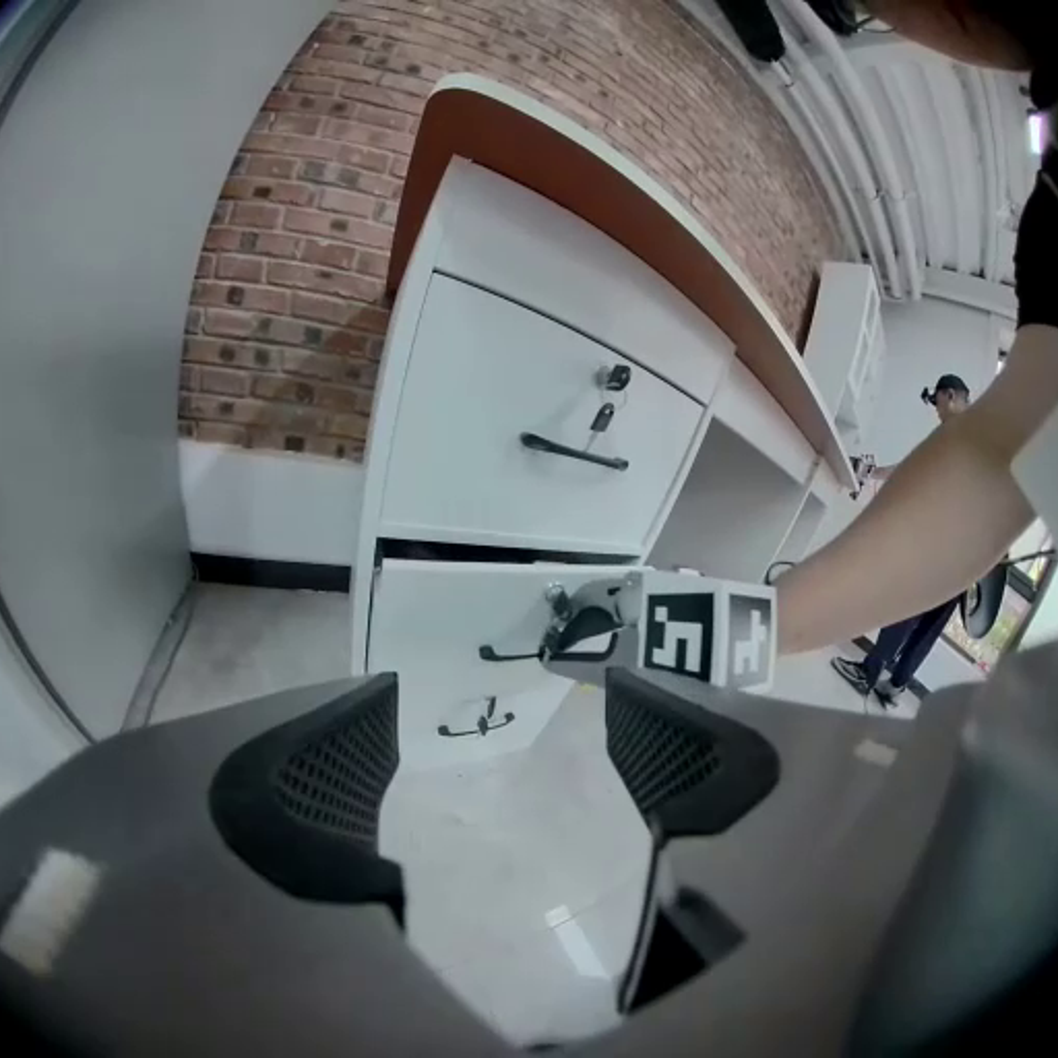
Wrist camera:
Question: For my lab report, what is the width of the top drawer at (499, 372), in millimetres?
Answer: Close to 185 mm.

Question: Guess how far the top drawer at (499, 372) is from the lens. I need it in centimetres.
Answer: 20.8 cm from the camera.

